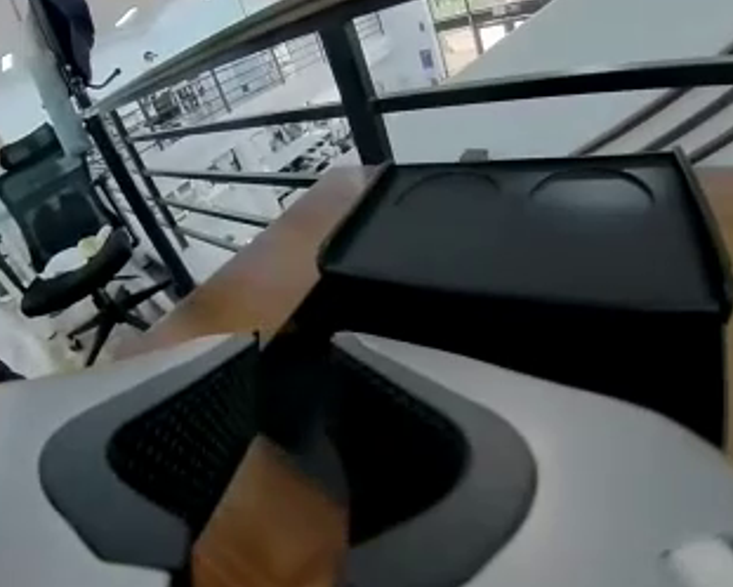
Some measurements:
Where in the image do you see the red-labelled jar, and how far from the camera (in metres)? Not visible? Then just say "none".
none
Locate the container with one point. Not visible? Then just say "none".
[543, 239]
